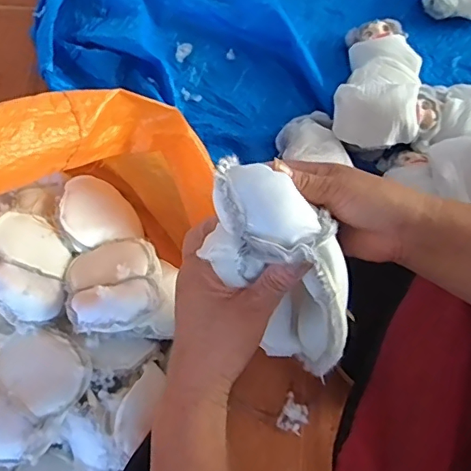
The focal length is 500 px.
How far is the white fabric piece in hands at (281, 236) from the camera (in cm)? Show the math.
Opposite edges: (216, 166), (344, 350)
True span ≈ 15.6 cm
Apparent span = √((344 - 216)² + (350 - 166)²) = 224 px
Distance = focal length × true span / apparent span = 500 × 15.6 / 224 = 34.8 cm
